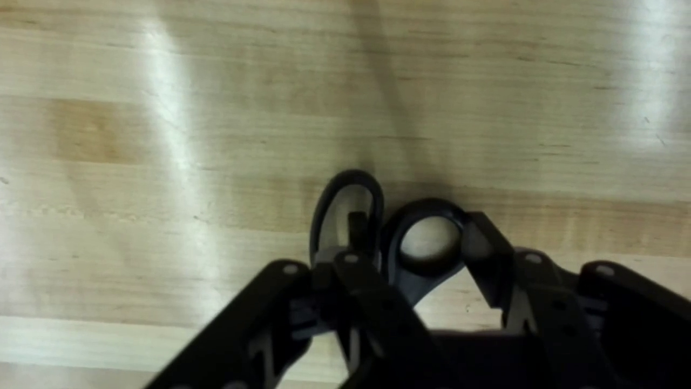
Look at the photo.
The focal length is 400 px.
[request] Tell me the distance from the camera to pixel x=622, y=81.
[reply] The image puts pixel x=622, y=81 at a depth of 16.0 centimetres.
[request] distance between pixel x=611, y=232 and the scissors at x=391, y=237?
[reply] Measured in 3D, the distance from pixel x=611, y=232 to the scissors at x=391, y=237 is 9.9 centimetres.
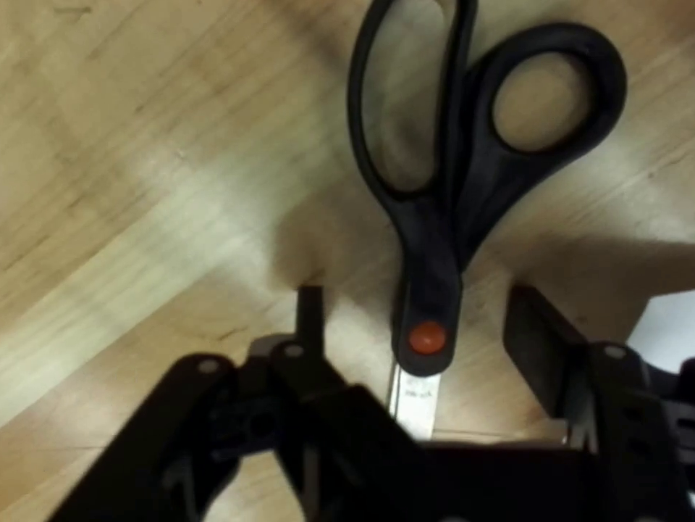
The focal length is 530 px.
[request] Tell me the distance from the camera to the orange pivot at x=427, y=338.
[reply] The image puts the orange pivot at x=427, y=338 at a depth of 16.3 centimetres.
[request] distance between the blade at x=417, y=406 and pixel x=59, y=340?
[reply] Measured in 3D, the distance from the blade at x=417, y=406 to pixel x=59, y=340 is 12.8 centimetres.
